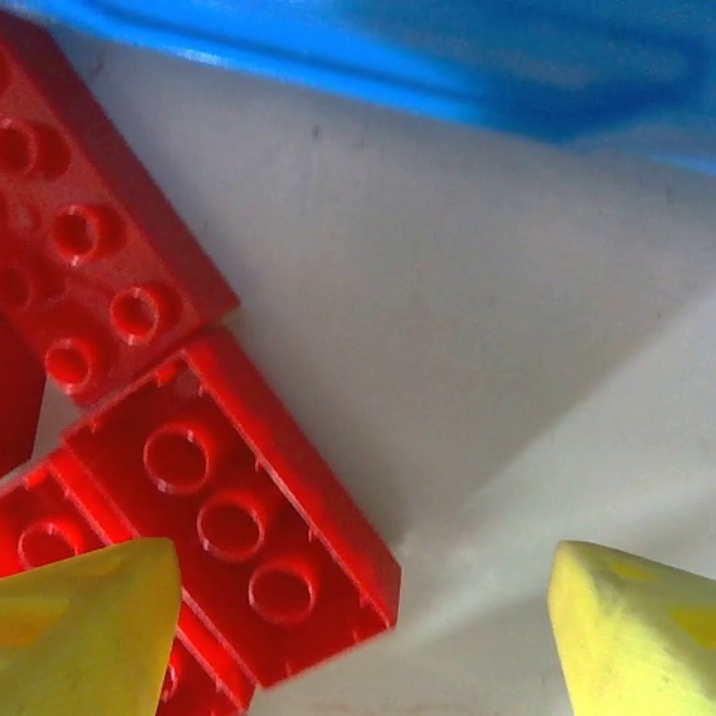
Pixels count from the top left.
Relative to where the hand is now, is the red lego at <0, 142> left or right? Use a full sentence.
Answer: In the photo, the red lego at <0, 142> is found to the left of the gripper.
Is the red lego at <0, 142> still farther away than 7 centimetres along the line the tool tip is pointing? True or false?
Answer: False.
